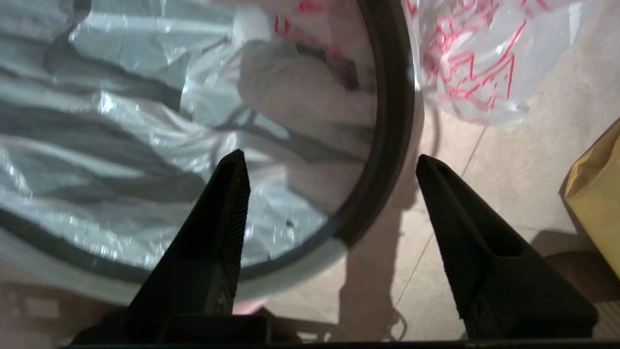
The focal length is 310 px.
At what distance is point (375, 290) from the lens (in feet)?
2.038

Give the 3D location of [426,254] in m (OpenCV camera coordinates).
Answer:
(0.211, 0.145, 0.566)

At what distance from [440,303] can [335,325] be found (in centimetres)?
22.5

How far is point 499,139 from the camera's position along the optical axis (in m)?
0.445

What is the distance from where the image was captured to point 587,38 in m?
0.368

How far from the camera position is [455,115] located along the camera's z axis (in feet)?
1.284

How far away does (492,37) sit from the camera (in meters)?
0.279

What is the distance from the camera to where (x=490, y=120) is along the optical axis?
0.378 m

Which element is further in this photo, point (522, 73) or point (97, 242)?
point (522, 73)

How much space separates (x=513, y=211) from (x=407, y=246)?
0.180m

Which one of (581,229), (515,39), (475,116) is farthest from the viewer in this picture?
(581,229)

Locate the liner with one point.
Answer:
(121,121)

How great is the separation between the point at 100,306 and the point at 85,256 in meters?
0.623

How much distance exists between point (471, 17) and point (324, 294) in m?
0.538

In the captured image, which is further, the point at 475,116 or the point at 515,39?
the point at 475,116

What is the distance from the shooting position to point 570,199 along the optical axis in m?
0.464

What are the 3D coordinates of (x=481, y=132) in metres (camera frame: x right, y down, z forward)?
(0.241, -0.061, 0.441)

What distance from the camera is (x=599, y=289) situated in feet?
1.593
